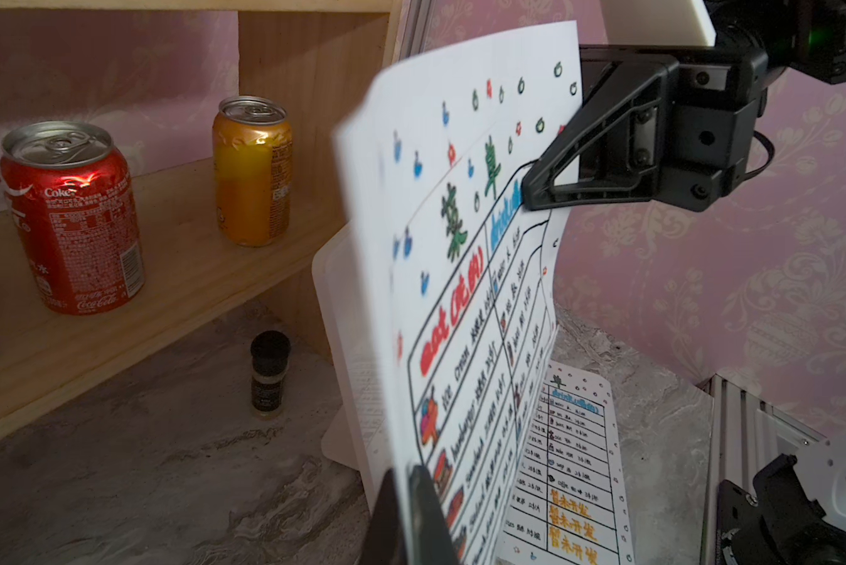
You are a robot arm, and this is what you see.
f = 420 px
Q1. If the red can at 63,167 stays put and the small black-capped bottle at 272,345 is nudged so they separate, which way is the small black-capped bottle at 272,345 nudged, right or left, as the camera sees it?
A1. right

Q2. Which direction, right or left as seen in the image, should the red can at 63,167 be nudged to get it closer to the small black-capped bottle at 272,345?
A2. right

